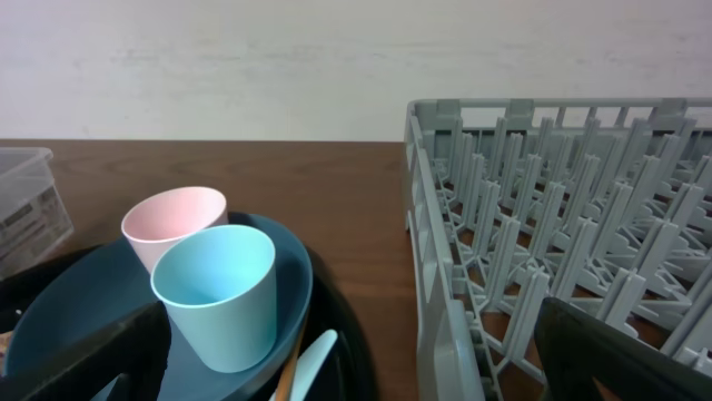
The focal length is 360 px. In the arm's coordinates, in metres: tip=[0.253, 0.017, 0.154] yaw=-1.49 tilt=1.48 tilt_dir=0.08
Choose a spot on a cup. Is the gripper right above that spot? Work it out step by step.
Cup: pixel (186, 209)
Spot straight below the gripper: below the picture
Error right in the picture ~ -0.142 m
Error up in the picture ~ 0.188 m
Picture right, in the arm's axes = (cos(yaw), sin(yaw)) = (cos(-1.49), sin(-1.49)) = (0.081, -0.997)
Picture up, in the arm's axes = (-sin(yaw), cos(yaw)) = (0.997, 0.081)
Move = error right * picture right + error up * picture up = -0.142 * (0.081, -0.997) + 0.188 * (0.997, 0.081) = (0.176, 0.157) m
New position = tip + move = (0.253, 0.017) + (0.176, 0.157) = (0.429, 0.174) m
Distance to move = sqrt(0.176**2 + 0.157**2) = 0.236 m
Lined up (within 0.02 m)? 0.236 >= 0.02, so no
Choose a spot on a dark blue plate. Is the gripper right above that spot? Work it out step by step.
Dark blue plate: pixel (100, 290)
Spot straight below the gripper: below the picture
Error right in the picture ~ -0.209 m
Error up in the picture ~ 0.146 m
Picture right, in the arm's axes = (cos(yaw), sin(yaw)) = (cos(-1.49), sin(-1.49)) = (0.081, -0.997)
Picture up, in the arm's axes = (-sin(yaw), cos(yaw)) = (0.997, 0.081)
Move = error right * picture right + error up * picture up = -0.209 * (0.081, -0.997) + 0.146 * (0.997, 0.081) = (0.129, 0.220) m
New position = tip + move = (0.253, 0.017) + (0.129, 0.220) = (0.382, 0.237) m
Distance to move = sqrt(0.129**2 + 0.220**2) = 0.255 m
Lined up (within 0.02 m)? 0.255 >= 0.02, so no
